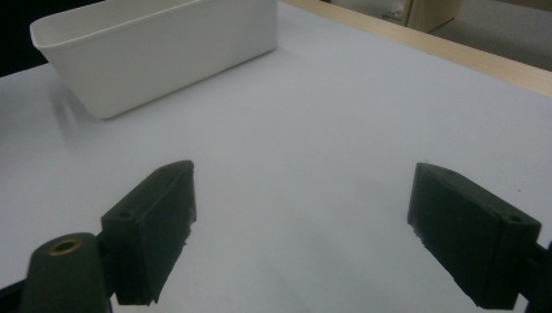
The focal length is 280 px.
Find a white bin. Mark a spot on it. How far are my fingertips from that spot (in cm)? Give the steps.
Where the fingertips would meet: at (297, 178), depth ≈ 11.2 cm
White bin: at (129, 48), depth ≈ 29.1 cm
Forward = object depth - fingertip depth = 29.1 - 11.2 = 17.9 cm
Right of the fingertips ≈ -16.0 cm
Down from the fingertips ≈ -12.0 cm
Total distance = √(forward² + right² + down²) = √(17.9² + (-16.0)² + (-12.0)²) = 26.8 cm
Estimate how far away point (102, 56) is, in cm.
28.1
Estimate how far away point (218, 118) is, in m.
0.314
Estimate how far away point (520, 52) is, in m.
1.510
